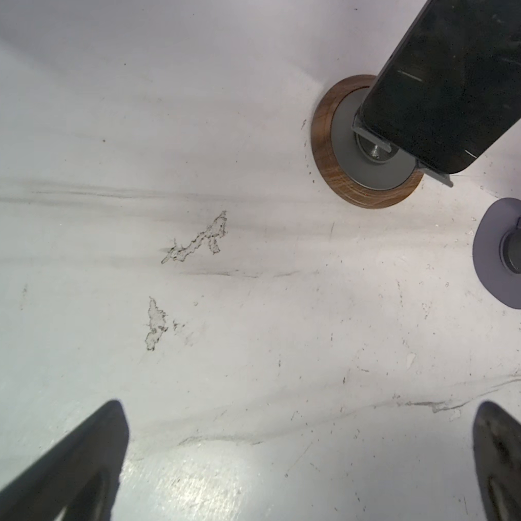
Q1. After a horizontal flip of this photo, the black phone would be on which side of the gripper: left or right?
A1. Left.

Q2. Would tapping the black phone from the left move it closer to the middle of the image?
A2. No.

